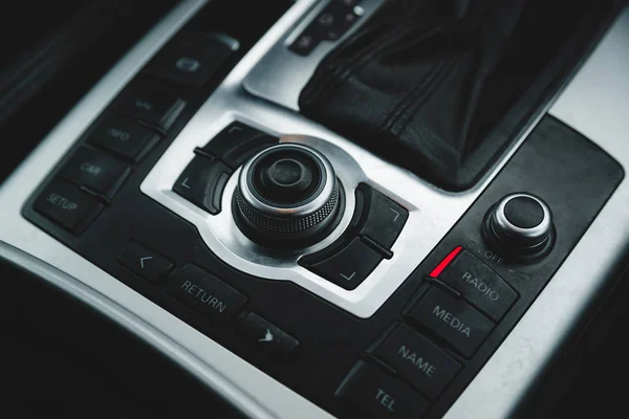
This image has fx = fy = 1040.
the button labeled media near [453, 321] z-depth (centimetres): 37.0
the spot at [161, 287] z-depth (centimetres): 38.5
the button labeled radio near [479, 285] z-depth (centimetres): 37.6
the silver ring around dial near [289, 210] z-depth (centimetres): 36.7
